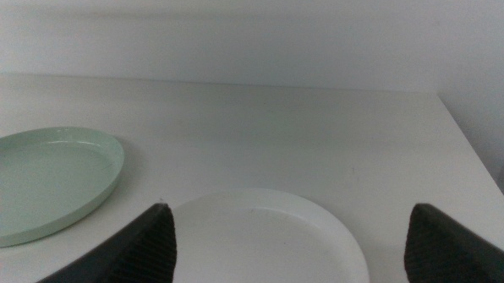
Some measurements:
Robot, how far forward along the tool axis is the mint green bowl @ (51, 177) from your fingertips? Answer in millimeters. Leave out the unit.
260
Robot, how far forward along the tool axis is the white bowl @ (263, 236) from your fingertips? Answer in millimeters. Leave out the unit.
184
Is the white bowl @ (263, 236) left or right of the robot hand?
left
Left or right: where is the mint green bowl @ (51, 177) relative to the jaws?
left
